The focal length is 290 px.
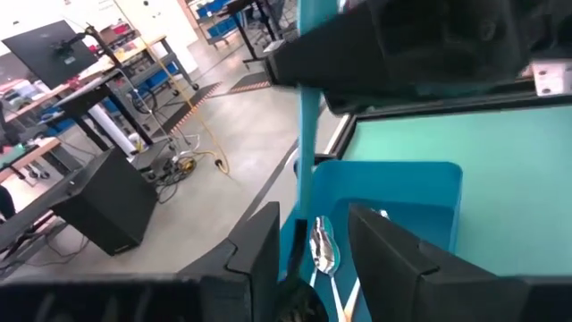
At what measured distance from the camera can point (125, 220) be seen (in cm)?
205.8

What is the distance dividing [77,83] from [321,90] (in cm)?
361.9

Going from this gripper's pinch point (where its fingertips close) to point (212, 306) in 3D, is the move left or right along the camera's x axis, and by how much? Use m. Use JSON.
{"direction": "left", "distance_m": 0.020}

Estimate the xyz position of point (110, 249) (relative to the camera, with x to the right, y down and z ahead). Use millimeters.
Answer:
(-1286, 623, 2073)

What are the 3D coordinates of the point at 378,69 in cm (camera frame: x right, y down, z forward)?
(2.9, -3.0, 9.2)

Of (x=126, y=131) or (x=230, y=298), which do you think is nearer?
(x=230, y=298)

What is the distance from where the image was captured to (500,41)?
0.091 metres

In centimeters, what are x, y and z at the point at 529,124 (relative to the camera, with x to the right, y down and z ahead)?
(33.7, -5.4, 40.0)

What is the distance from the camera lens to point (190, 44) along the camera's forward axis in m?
5.788

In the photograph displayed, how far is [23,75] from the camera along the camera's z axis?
3957 mm

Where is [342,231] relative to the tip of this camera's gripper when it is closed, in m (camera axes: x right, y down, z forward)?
(0.064, 0.073, 0.287)

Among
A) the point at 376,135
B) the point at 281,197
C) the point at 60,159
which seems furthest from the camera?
the point at 60,159

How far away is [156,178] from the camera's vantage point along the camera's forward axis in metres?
2.743

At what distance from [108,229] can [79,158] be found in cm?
82.7

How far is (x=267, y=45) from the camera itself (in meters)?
4.624

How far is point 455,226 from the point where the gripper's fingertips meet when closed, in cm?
22.0

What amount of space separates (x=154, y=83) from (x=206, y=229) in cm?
297.5

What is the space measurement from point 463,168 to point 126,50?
4614mm

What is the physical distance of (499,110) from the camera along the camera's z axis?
1.461 feet

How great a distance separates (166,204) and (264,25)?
3.271 meters

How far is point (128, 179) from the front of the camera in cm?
225.2

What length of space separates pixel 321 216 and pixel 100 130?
11.426ft

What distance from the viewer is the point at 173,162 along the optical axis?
2.866m

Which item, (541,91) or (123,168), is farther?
(123,168)

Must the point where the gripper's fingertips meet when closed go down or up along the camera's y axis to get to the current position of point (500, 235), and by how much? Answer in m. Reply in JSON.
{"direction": "down", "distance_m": 0.058}

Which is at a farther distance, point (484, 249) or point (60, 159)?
point (60, 159)

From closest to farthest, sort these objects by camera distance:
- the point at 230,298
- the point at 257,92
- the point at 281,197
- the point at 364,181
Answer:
the point at 230,298, the point at 364,181, the point at 281,197, the point at 257,92
